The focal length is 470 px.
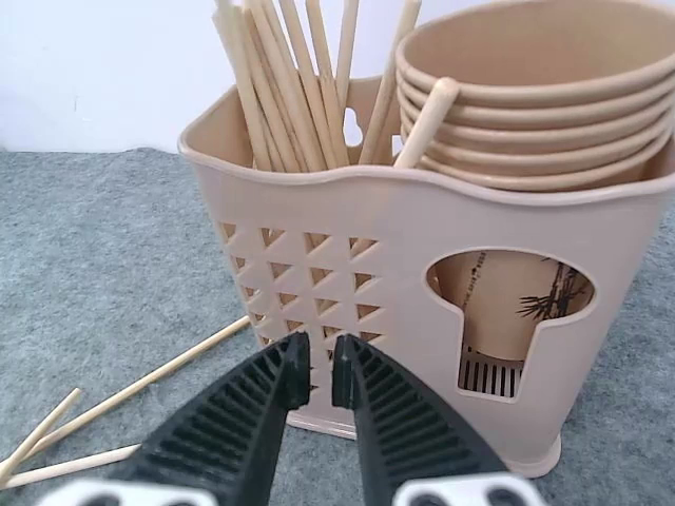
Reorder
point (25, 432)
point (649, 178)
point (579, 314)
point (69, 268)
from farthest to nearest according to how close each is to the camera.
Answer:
point (69, 268) > point (25, 432) > point (579, 314) > point (649, 178)

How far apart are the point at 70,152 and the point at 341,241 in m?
0.490

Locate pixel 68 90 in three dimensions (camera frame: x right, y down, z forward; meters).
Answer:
(-0.282, -0.165, 0.480)

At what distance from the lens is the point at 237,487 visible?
0.078m

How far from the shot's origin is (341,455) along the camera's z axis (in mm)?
234

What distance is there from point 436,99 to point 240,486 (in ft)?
0.301

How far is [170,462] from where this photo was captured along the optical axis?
8.2 centimetres

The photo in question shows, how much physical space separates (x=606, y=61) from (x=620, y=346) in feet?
0.594

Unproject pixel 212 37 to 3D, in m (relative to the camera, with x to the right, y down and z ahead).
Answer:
(-0.117, -0.188, 0.415)

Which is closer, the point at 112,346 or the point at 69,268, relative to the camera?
the point at 112,346

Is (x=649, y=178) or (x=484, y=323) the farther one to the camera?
(x=484, y=323)

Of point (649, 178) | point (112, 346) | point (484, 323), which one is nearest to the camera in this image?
point (649, 178)

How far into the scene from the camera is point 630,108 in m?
0.109

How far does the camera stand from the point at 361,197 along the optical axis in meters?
0.140

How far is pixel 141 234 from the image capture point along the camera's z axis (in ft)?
1.292

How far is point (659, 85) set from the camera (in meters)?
0.109

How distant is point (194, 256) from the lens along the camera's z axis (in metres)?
0.365

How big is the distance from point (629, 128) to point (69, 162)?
535 mm

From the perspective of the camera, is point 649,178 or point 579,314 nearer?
point 649,178

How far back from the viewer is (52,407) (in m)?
0.273

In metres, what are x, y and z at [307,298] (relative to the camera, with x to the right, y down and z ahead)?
(-0.016, 0.017, 0.183)

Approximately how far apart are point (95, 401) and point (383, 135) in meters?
0.222

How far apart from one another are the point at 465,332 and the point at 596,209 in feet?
0.269
